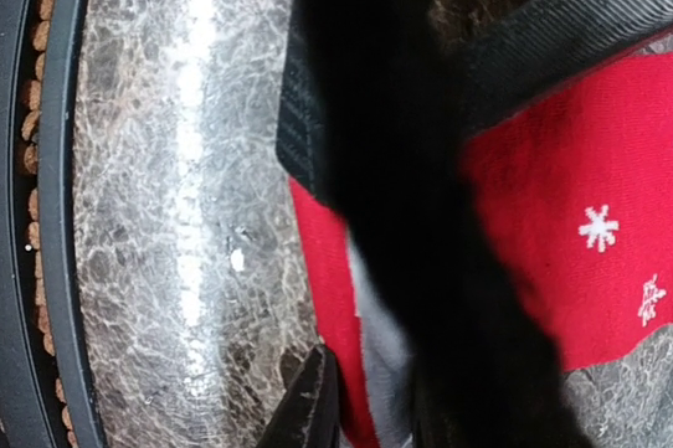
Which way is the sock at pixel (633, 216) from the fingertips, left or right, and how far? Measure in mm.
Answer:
right by 64 millimeters
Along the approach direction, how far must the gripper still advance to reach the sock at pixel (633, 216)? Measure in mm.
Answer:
28 millimeters
